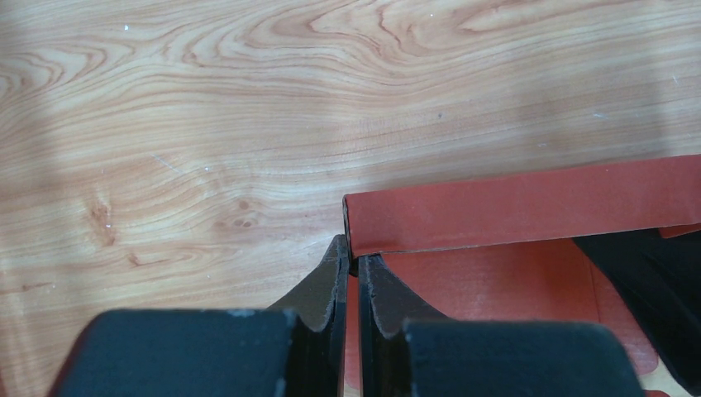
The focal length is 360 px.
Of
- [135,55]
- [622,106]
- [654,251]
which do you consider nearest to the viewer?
[654,251]

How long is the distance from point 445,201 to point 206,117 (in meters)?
0.156

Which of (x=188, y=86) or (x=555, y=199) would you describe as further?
(x=188, y=86)

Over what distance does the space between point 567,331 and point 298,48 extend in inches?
8.00

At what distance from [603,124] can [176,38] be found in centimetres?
24.5

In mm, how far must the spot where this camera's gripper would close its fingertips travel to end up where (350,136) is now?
75

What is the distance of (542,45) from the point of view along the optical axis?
0.191m

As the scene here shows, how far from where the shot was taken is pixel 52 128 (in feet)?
0.714

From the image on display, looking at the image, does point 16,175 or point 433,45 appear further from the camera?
point 16,175

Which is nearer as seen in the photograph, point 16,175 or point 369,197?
point 369,197

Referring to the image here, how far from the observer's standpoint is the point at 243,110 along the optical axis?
20.7cm

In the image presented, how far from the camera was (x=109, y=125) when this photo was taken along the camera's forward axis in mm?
214

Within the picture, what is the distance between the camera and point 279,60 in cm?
20.4

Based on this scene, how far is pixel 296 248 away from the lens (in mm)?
207

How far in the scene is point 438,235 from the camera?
0.386 feet

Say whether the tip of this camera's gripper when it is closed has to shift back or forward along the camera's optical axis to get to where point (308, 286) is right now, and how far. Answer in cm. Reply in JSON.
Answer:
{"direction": "back", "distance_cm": 5.7}

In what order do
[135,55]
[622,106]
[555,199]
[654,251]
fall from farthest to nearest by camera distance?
[135,55]
[622,106]
[654,251]
[555,199]

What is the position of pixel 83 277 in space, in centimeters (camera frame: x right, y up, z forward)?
(-17.0, -4.7, 22.0)

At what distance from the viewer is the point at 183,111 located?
210 mm

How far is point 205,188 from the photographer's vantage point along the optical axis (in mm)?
211

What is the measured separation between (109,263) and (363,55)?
0.648ft

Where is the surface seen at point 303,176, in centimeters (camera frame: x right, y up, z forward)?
(-3.0, 1.4, 20.5)

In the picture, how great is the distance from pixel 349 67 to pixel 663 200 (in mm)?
154

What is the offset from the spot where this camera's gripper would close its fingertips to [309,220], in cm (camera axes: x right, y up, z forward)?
(-2.6, 0.7, 5.6)

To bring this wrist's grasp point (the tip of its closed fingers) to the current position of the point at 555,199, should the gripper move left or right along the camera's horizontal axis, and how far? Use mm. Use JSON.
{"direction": "right", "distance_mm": 66}

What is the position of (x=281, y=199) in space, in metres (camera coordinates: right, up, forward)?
(-0.044, 0.001, 0.207)
